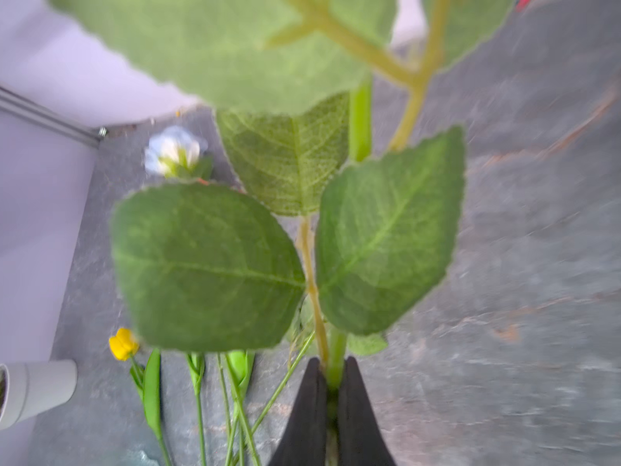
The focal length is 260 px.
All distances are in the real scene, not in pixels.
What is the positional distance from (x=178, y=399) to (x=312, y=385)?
39.6 centimetres

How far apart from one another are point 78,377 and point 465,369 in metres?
0.64

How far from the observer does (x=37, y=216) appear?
0.60 meters

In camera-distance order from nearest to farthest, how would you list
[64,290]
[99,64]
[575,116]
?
[575,116], [99,64], [64,290]

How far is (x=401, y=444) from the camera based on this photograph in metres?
0.24

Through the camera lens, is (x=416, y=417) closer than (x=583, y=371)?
No

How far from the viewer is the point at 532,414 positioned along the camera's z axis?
19.8 cm

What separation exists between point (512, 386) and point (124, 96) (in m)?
0.68

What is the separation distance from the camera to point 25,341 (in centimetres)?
58.7

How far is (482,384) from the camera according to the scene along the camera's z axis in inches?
8.54

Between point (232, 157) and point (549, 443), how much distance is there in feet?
0.95

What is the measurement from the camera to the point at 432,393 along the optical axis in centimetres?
23.4

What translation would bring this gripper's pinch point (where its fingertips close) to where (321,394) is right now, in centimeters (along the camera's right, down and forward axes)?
(-0.4, -0.5, -2.0)

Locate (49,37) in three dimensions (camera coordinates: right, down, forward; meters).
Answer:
(-0.371, -0.260, 0.393)

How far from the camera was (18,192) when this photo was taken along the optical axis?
58.1cm

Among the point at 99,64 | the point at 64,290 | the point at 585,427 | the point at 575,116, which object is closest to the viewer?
the point at 585,427

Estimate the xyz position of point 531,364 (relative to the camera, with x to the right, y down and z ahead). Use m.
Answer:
(0.181, 0.100, 0.203)

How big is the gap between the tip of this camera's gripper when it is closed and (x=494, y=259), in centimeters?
20.9

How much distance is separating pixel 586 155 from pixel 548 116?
0.05 metres

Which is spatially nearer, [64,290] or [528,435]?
[528,435]

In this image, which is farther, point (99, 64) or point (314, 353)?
point (99, 64)

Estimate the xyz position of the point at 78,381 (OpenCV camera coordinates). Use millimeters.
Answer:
(-420, 250, 510)

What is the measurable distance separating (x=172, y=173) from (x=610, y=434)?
0.52 meters

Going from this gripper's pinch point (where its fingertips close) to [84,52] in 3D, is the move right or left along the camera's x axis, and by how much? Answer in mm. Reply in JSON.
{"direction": "left", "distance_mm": 345}

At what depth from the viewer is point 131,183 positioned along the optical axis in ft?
1.80

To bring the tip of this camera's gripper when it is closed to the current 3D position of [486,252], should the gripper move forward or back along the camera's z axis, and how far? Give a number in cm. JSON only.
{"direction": "forward", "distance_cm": 13.5}

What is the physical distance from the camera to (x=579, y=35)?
22.3 centimetres
